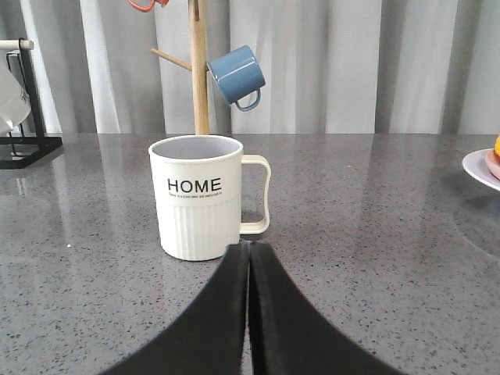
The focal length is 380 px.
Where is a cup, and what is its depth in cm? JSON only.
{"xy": [237, 73], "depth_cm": 55.7}
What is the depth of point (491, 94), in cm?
72.9
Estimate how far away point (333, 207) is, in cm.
44.9
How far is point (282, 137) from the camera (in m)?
0.727
